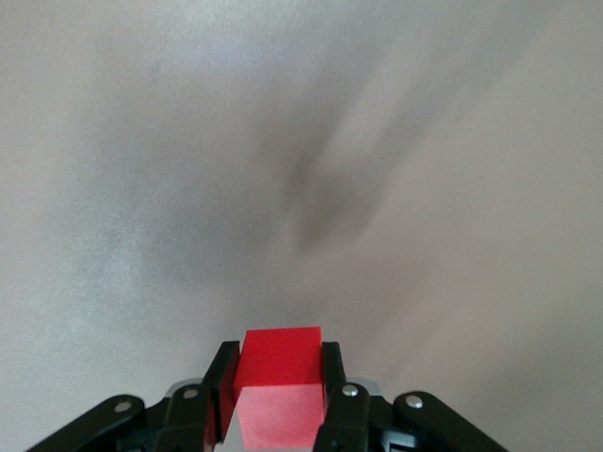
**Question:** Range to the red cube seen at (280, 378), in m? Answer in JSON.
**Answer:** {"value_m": 0.141}

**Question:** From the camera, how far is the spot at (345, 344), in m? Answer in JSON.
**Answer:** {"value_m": 0.274}

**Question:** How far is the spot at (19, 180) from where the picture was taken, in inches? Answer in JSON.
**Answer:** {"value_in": 7.4}

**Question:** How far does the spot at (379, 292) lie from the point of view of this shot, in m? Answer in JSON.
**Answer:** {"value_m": 0.256}

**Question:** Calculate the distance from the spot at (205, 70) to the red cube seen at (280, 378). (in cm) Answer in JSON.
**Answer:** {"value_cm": 14.6}

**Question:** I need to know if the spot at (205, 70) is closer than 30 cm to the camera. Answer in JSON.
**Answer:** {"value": true}

